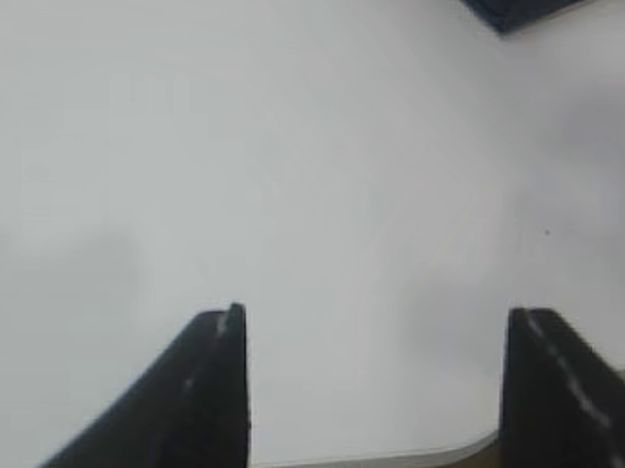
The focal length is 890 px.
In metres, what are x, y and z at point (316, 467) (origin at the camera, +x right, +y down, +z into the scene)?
(0.002, 0.076, 0.306)

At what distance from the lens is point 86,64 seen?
38.8 cm

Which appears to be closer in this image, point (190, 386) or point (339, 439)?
point (190, 386)

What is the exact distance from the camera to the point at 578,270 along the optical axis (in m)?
0.34

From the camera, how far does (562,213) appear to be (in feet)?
1.16

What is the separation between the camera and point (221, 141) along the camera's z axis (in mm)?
369

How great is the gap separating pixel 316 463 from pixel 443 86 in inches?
6.72

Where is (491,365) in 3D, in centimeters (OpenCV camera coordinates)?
(6.3, 4.6, 32.2)

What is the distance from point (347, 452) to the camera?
30.6 centimetres

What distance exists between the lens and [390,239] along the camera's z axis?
0.35 m

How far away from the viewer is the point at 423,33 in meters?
0.40

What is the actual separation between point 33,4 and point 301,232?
170 mm

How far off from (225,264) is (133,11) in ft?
0.45

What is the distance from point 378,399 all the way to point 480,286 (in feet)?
0.19

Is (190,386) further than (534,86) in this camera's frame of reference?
No

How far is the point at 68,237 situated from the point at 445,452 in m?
0.16

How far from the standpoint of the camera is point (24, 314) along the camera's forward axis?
0.33 metres

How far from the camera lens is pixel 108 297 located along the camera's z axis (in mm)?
333

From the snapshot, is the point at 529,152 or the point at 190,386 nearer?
the point at 190,386

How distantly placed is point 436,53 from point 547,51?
5.2cm

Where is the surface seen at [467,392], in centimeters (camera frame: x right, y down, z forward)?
(5.4, 5.5, 31.7)
